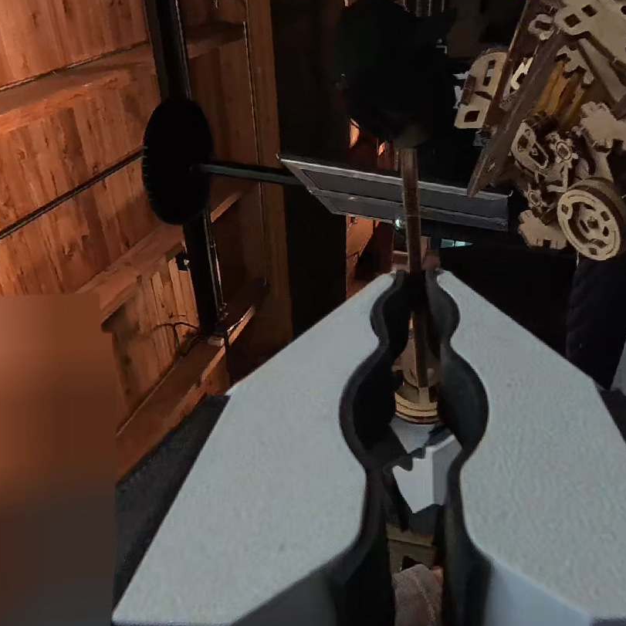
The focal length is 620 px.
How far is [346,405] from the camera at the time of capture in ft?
0.307

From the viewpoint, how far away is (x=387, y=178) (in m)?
0.799

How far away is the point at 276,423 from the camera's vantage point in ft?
0.300

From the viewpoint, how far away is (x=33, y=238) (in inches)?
153.59

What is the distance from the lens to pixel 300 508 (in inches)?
3.04

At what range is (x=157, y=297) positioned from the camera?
5155 millimetres

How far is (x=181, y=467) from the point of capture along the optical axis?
0.086m

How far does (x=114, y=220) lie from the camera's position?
4.578 meters
